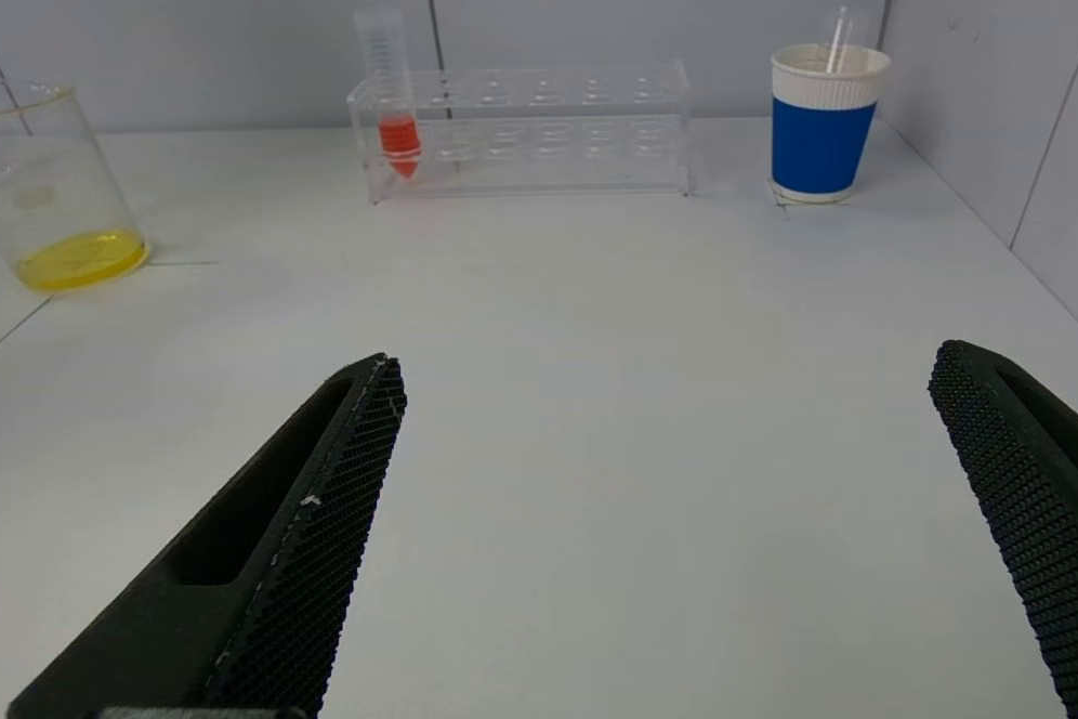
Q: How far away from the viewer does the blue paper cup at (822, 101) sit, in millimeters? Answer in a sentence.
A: The blue paper cup at (822, 101) lies at roughly 450 millimeters from the camera.
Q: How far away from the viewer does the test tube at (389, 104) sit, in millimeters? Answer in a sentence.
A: The test tube at (389, 104) lies at roughly 497 millimeters from the camera.
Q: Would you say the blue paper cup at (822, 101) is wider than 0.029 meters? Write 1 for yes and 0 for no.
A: 1
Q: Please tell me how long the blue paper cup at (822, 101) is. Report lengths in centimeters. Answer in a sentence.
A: Measured along its longest side, the blue paper cup at (822, 101) is about 9.8 centimeters.
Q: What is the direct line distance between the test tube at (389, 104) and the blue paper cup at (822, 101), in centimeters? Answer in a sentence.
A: Measured in 3D, the distance from the test tube at (389, 104) to the blue paper cup at (822, 101) is 29.7 centimeters.
